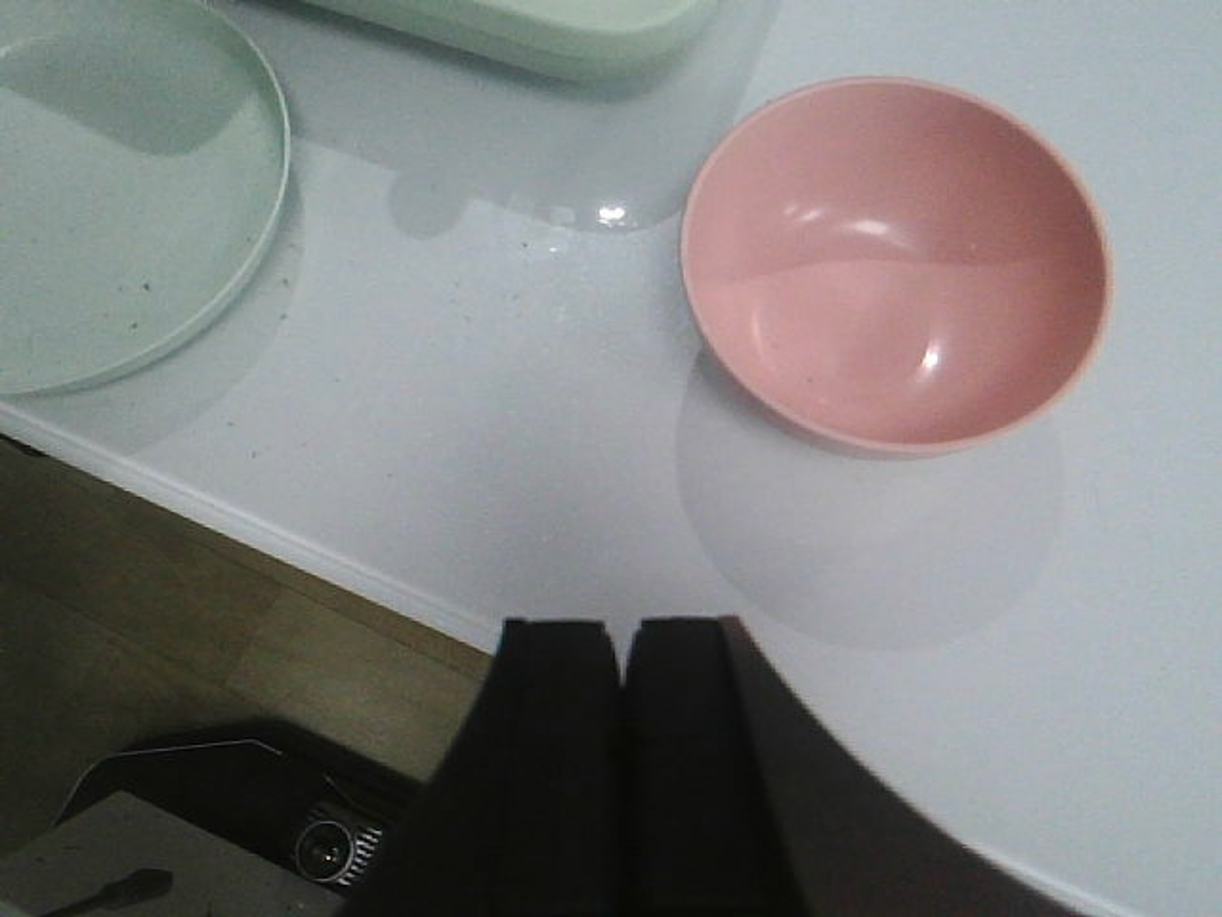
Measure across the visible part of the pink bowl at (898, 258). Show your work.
Real size: about 13.1 cm
Opposite edges: (682, 265), (1106, 265)
Size in pixels = 1106 - 682 = 424 px
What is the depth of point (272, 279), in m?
0.36
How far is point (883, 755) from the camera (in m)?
0.30
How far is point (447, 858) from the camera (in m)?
0.07
